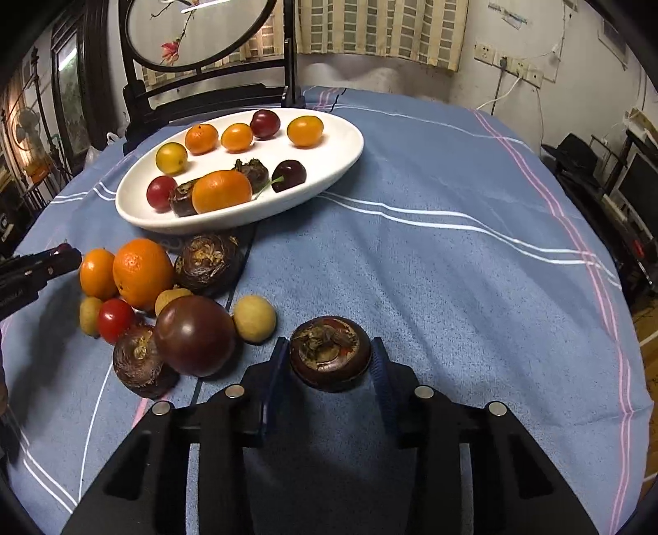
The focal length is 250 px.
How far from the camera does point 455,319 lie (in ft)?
0.44

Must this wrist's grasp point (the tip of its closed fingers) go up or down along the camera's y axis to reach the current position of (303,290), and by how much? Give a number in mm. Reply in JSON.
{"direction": "up", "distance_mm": 31}

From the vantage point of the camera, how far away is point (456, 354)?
12.0cm

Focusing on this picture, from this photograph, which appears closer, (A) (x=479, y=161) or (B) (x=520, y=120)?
(A) (x=479, y=161)

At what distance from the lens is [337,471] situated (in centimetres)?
8.8

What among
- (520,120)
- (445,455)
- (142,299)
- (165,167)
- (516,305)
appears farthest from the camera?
(520,120)

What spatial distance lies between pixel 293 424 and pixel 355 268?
95 millimetres

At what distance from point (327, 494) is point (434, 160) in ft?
1.05

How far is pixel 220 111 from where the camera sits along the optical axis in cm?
36.3

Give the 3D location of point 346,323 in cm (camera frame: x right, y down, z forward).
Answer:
(0.7, 2.0, 11.5)

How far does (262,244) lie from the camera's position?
6.62 inches

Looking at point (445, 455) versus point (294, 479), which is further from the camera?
point (294, 479)

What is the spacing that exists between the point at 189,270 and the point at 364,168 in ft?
0.61

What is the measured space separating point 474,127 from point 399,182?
12.75 inches

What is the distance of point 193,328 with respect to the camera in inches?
3.67

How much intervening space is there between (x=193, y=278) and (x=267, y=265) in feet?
0.16

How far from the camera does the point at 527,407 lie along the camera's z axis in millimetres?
94

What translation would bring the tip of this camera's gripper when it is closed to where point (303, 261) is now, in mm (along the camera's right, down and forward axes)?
(-18, -48, 30)

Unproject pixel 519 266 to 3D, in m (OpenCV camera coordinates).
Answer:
(0.145, -0.011, 0.155)

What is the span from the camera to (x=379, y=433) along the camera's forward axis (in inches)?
3.89

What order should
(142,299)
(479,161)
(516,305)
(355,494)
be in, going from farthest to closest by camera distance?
1. (479,161)
2. (516,305)
3. (142,299)
4. (355,494)

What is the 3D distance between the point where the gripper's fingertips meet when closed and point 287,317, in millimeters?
30

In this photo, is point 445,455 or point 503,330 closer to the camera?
point 445,455

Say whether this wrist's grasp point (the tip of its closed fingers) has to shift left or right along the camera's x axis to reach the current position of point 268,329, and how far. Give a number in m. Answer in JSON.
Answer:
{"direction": "left", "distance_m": 0.032}

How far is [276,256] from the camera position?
162 millimetres

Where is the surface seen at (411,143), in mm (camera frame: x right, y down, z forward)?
(106, -180, 286)

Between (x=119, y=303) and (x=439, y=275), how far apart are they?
203 millimetres
